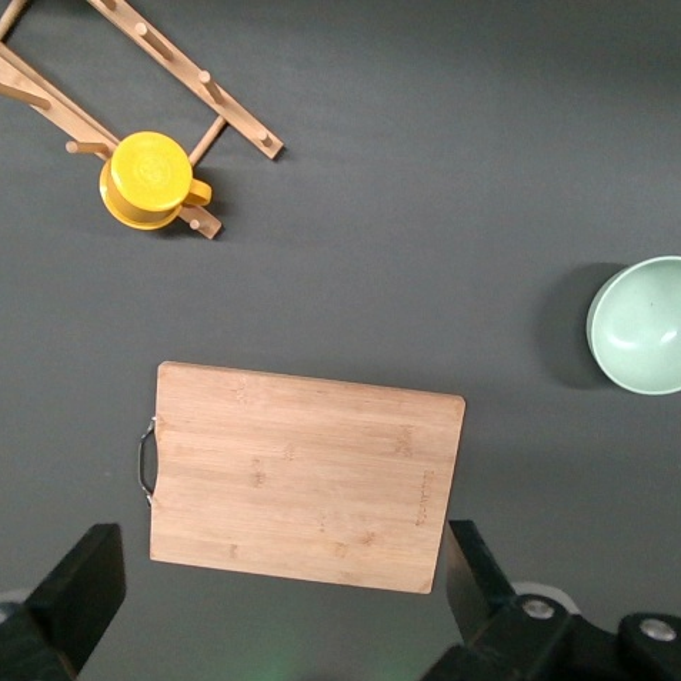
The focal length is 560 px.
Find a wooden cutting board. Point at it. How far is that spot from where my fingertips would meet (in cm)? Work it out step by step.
Where the fingertips would meet: at (286, 557), depth ≈ 16.4 cm
Wooden cutting board: at (309, 478), depth ≈ 61.2 cm
Ahead = object depth − fingertip depth = 61.2 − 16.4 = 44.8 cm
Right of the fingertips ≈ -0.3 cm
Down from the fingertips ≈ 8.2 cm
Total distance = √(ahead² + right² + down²) = √(44.8² + (-0.3)² + 8.2²) = 45.5 cm
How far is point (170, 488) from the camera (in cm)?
62.3
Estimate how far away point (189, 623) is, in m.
0.669
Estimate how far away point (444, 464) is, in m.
0.604
